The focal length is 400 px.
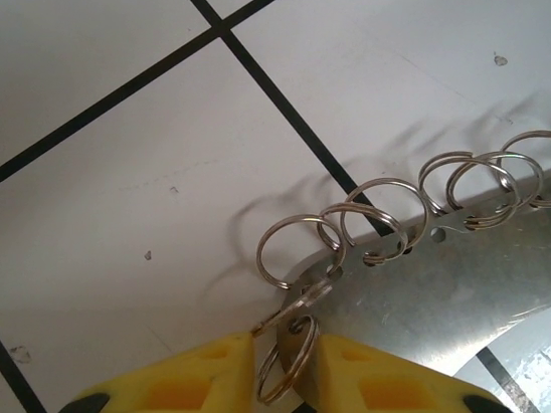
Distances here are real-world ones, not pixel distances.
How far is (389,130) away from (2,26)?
0.118m

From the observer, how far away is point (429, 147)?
0.376 feet

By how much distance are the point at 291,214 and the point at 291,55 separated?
0.048 metres

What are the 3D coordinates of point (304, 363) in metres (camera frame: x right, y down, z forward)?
(0.007, 0.040, 0.101)

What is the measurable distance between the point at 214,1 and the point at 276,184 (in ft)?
0.196

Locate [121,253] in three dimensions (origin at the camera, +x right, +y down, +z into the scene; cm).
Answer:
(-4.1, 1.3, 10.7)

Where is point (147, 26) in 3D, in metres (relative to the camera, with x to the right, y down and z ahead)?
(-0.038, -0.054, 0.118)

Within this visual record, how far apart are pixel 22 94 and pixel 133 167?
0.128 feet

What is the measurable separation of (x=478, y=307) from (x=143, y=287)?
0.090 meters

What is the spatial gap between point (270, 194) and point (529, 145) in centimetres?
7.8

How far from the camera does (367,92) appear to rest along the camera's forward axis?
11.7 cm

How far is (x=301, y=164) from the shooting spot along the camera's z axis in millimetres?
113

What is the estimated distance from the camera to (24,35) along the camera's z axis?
117mm

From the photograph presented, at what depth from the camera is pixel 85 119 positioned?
11.3cm

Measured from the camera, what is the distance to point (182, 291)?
0.106m

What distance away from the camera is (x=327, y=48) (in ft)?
0.390

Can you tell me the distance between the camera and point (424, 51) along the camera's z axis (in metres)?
0.120

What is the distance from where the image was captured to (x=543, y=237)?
110 mm
